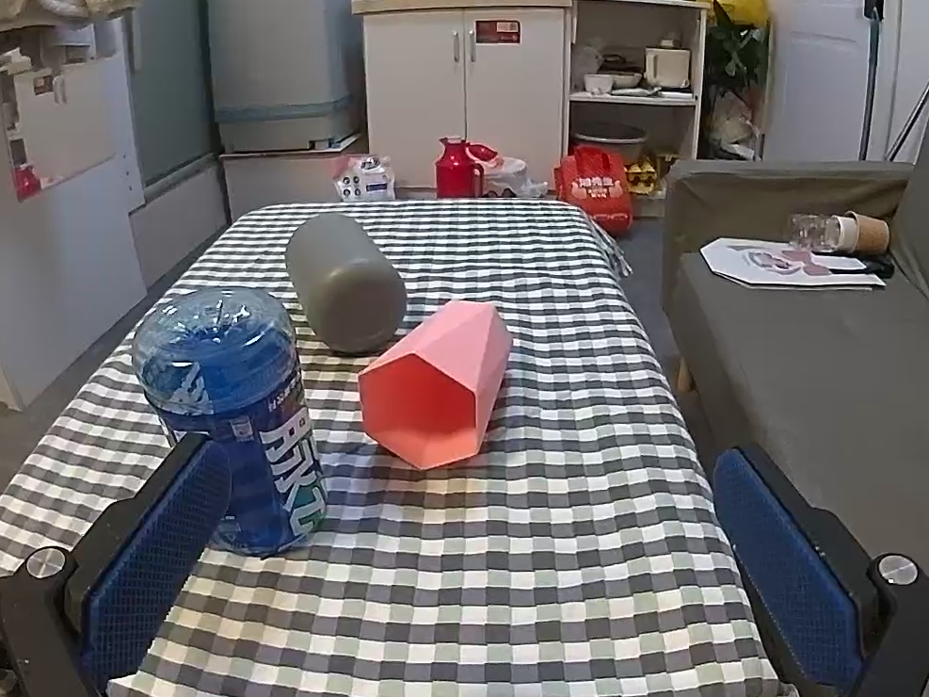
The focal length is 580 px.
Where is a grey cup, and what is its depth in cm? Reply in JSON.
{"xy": [344, 280], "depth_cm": 36.4}
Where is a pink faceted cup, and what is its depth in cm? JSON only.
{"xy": [439, 384], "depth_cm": 27.1}
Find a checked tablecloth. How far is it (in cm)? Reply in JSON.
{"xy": [551, 543], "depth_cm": 24.2}
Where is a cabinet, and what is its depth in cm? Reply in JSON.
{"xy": [465, 82], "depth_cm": 192.4}
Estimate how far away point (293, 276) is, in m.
0.41
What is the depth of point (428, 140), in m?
2.01
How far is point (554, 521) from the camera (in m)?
0.26
